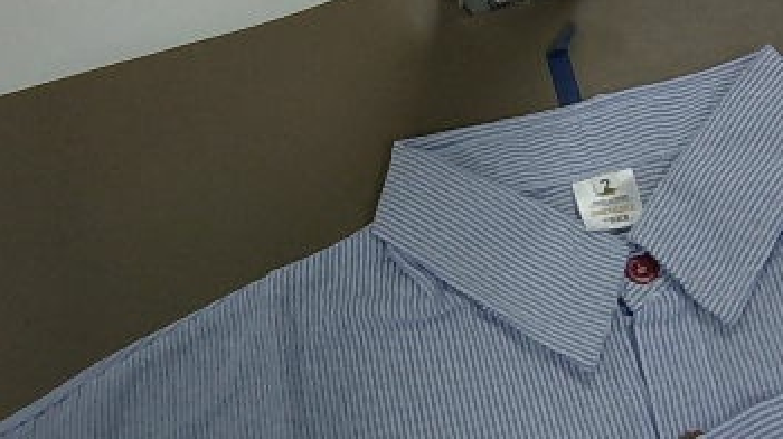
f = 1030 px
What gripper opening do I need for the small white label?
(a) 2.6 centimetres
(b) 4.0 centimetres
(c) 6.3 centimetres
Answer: (a) 2.6 centimetres
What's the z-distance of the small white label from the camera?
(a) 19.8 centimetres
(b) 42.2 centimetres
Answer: (b) 42.2 centimetres
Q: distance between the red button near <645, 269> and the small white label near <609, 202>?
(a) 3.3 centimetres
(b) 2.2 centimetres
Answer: (a) 3.3 centimetres
